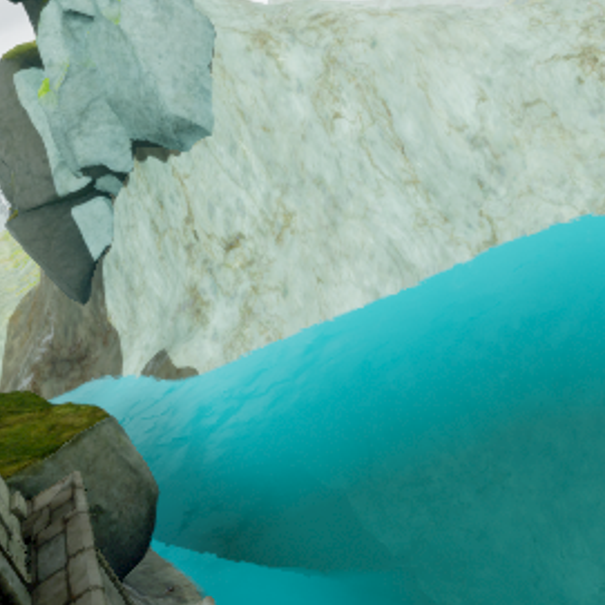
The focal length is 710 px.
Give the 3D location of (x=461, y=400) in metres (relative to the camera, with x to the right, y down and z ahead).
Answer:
(5.20, 3.10, 24.58)

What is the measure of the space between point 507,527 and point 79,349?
2101 cm

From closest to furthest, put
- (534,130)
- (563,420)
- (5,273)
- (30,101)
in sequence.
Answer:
1. (563,420)
2. (534,130)
3. (30,101)
4. (5,273)

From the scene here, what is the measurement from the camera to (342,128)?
26677mm

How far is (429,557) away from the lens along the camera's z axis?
72.2 ft

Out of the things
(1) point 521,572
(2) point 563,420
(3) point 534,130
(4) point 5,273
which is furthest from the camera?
(4) point 5,273

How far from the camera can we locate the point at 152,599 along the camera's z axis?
15.2 metres

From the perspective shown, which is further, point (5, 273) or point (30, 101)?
point (5, 273)

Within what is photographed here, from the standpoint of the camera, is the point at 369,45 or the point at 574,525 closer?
the point at 574,525

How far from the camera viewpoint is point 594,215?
77.7 ft

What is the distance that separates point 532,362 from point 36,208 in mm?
22015

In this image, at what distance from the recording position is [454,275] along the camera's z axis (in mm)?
25377

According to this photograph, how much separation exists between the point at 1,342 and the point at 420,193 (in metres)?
26.7

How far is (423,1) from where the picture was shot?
72.9m

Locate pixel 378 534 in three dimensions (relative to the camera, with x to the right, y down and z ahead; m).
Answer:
(2.31, 7.12, 23.59)

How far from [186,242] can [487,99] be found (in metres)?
13.1

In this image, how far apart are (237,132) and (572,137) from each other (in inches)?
488

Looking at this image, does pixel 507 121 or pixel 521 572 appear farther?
pixel 507 121

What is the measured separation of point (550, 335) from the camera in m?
24.1

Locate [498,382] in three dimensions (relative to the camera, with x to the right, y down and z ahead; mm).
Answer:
(6415, 2491, 24405)

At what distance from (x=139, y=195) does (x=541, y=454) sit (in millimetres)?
18557

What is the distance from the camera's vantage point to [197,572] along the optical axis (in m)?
17.2

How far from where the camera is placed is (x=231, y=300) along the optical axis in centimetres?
2814
